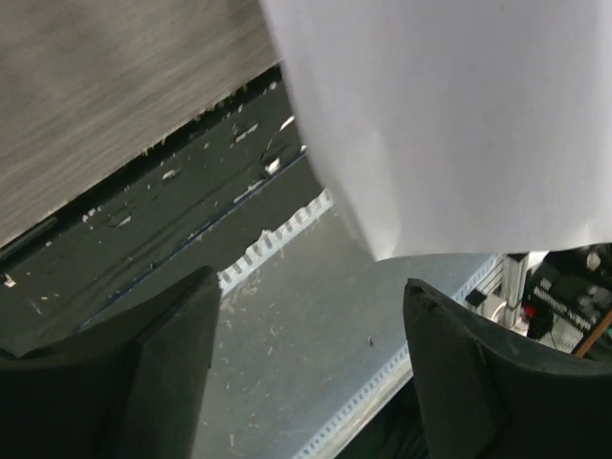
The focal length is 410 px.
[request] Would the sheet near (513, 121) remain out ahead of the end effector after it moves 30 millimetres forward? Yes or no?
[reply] yes
